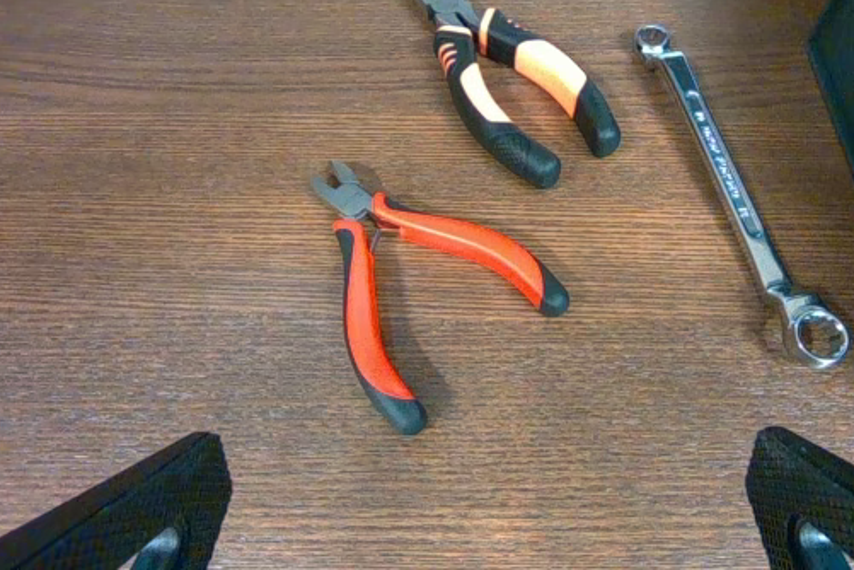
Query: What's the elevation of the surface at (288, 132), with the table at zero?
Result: 0.0 centimetres
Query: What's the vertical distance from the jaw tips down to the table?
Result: 8.5 centimetres
